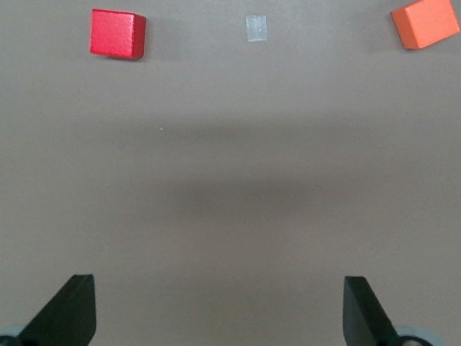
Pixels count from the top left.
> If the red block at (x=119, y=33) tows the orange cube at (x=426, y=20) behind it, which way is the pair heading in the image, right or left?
Left
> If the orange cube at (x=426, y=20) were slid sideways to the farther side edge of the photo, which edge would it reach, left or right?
Left
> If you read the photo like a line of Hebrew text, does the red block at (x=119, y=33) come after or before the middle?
After
